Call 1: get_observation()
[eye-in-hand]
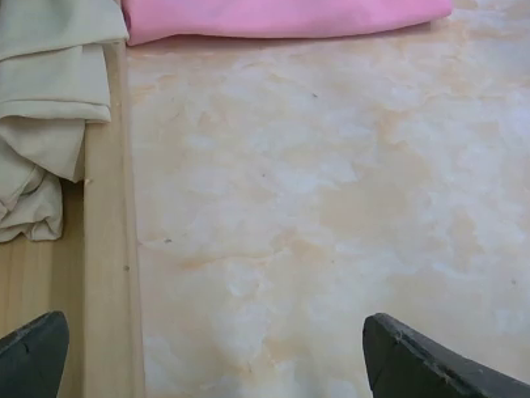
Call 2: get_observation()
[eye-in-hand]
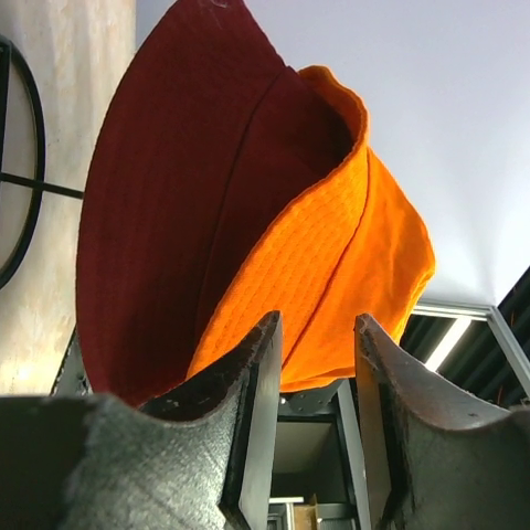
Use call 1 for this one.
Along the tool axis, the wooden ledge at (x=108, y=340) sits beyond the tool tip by 0.7 cm.
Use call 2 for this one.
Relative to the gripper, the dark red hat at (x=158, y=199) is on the left.
